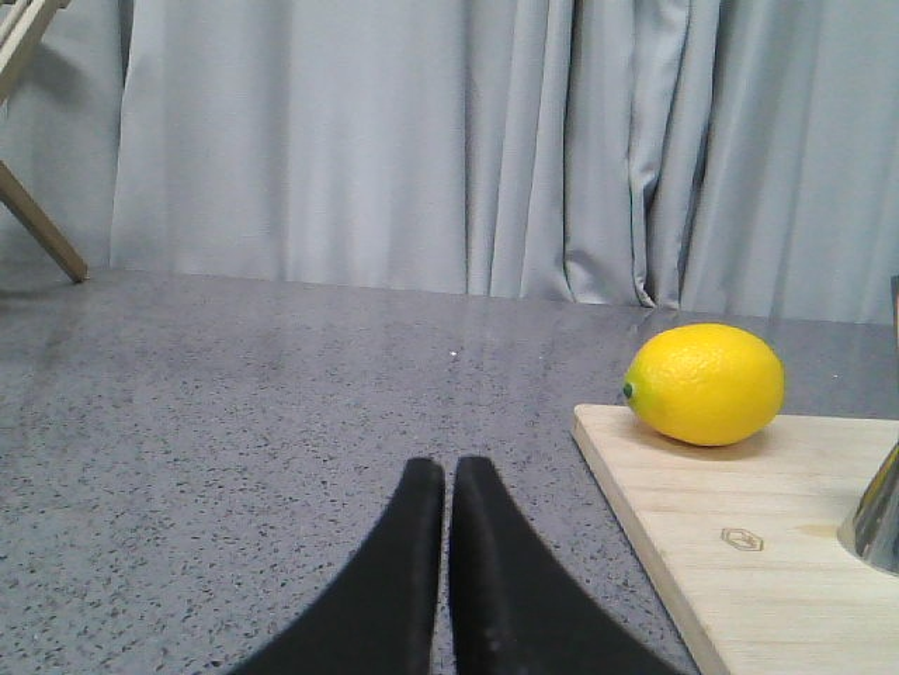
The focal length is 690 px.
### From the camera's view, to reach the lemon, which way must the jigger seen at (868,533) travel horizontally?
left

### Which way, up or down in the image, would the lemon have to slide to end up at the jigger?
down

